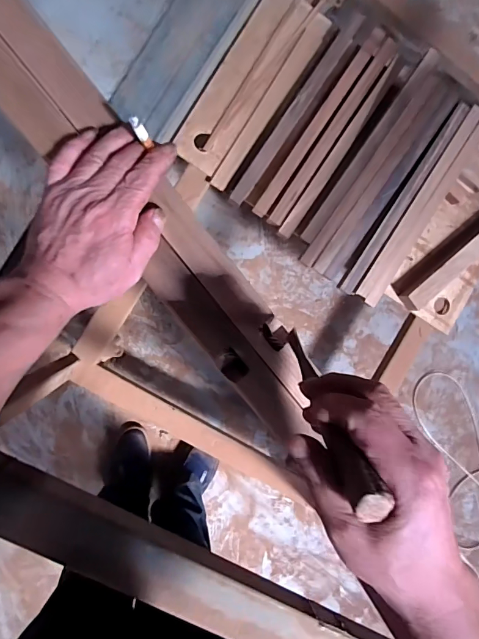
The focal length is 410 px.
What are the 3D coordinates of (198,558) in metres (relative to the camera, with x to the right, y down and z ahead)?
(-0.041, 0.242, 0.412)

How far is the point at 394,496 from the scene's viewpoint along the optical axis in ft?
0.68

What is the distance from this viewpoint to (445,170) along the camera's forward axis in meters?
0.90

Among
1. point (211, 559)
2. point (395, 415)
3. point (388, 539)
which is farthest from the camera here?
point (211, 559)

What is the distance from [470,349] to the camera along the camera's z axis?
1.22 metres

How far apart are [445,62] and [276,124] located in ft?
1.59

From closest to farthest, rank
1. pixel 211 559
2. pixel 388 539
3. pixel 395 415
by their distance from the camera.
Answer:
pixel 388 539, pixel 395 415, pixel 211 559

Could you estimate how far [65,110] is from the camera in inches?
13.26

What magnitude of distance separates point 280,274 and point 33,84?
854mm

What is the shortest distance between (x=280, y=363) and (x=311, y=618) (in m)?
0.29

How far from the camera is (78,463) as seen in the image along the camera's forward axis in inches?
41.81

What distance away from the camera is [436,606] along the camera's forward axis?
0.22 meters

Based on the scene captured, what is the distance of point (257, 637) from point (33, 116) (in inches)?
20.73

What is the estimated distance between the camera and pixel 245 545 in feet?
3.73

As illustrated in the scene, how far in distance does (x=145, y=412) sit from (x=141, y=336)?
243 mm

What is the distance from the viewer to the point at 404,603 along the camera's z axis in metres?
0.22

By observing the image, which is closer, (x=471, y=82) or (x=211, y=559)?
(x=211, y=559)

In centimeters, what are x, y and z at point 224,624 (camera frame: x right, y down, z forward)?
(-1.5, 30.9, 41.2)

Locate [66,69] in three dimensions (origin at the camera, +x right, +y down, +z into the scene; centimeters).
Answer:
(-13.9, -20.1, 33.7)

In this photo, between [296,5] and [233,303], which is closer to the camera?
[233,303]

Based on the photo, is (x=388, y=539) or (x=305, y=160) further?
(x=305, y=160)

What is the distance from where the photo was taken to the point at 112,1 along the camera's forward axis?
1117mm

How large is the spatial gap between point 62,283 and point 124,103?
0.592 ft
